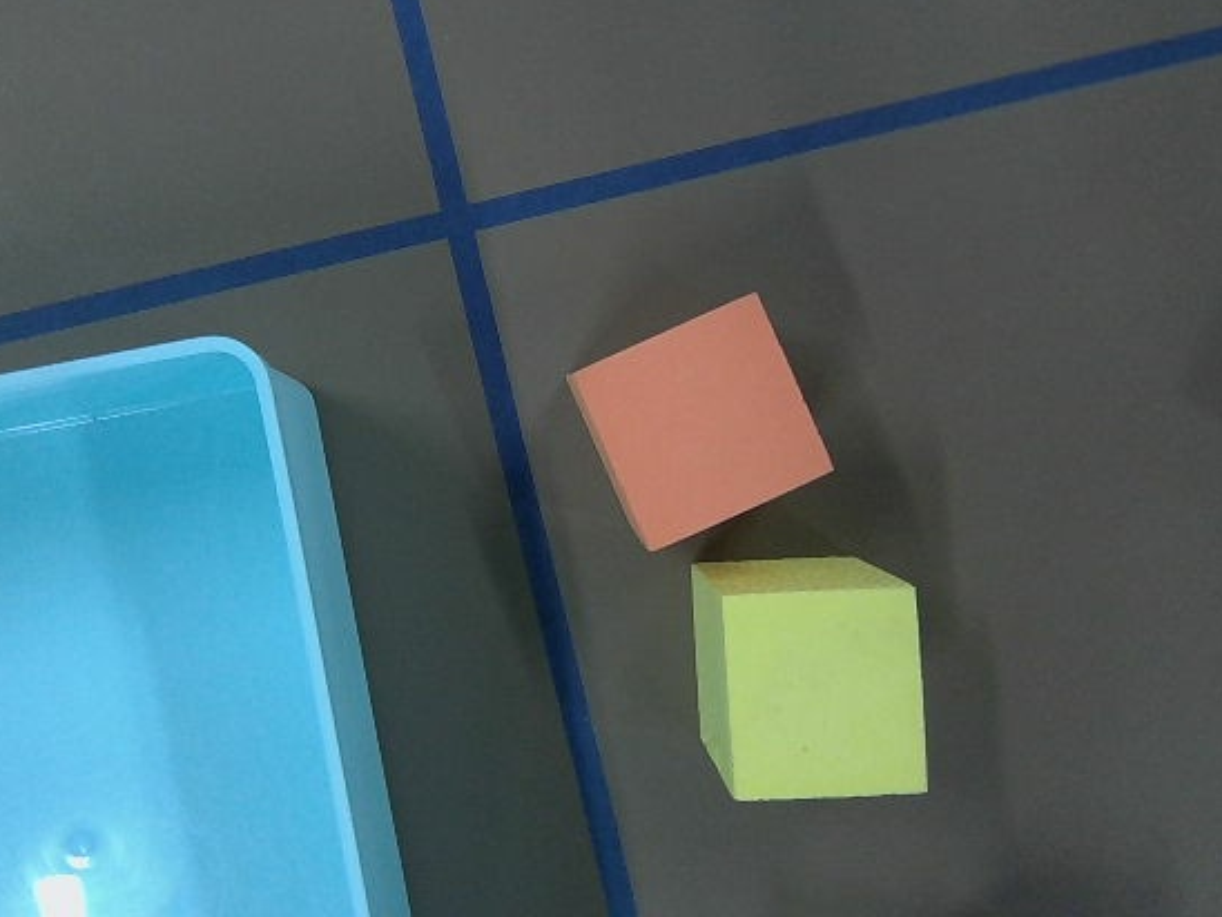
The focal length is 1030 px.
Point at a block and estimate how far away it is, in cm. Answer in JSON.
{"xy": [694, 413], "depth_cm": 32.1}
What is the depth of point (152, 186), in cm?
38.0
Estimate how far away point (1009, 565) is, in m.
0.380
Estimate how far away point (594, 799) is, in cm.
38.2
